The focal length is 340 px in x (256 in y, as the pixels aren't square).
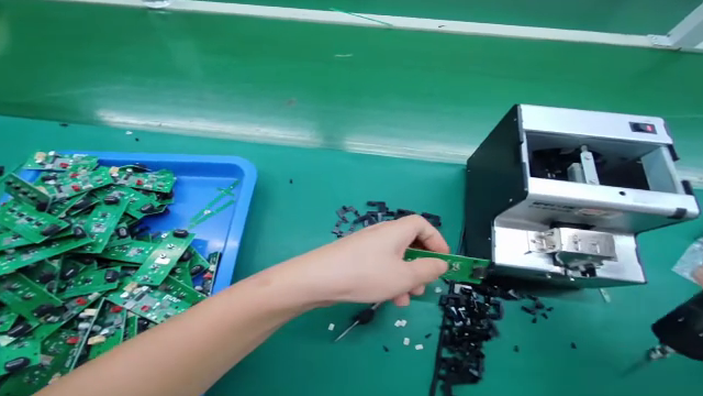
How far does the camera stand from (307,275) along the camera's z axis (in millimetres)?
216

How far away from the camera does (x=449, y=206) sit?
419 millimetres

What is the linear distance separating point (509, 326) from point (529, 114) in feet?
0.88

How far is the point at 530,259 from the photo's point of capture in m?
0.31

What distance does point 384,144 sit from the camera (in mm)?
466

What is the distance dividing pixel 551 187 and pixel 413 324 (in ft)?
0.70

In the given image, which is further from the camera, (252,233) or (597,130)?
(252,233)

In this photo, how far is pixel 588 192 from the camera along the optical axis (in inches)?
10.55

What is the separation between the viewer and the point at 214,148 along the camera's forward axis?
44.5 cm

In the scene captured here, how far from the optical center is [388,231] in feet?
0.82

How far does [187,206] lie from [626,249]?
447mm

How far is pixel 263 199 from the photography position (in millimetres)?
415

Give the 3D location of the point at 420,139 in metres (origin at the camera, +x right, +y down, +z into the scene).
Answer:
(0.093, -0.110, 0.476)

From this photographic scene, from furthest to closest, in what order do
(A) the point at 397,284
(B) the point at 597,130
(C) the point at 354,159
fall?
(C) the point at 354,159
(B) the point at 597,130
(A) the point at 397,284

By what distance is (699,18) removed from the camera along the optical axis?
0.57m

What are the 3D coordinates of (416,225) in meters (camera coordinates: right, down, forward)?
(0.051, 0.028, 0.281)

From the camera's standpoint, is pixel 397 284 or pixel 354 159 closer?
pixel 397 284

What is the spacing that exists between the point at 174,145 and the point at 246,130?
97mm

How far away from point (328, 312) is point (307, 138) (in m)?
0.28

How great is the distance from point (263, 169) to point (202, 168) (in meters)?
0.08

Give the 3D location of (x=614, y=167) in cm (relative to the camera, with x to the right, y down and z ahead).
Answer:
(25.0, -4.0, 33.4)

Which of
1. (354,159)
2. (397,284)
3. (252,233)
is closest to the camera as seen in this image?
(397,284)
